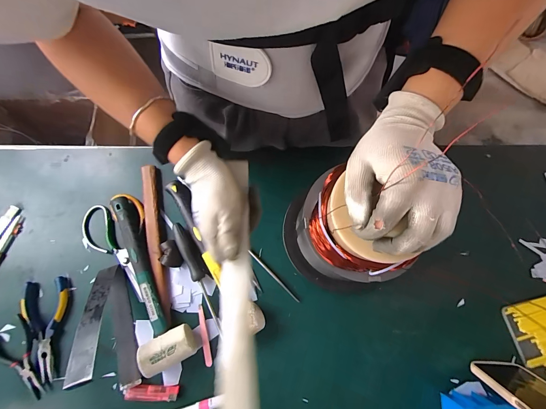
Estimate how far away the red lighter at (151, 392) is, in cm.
42.4
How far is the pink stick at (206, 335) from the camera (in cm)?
44.8
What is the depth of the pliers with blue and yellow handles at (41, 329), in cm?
44.1
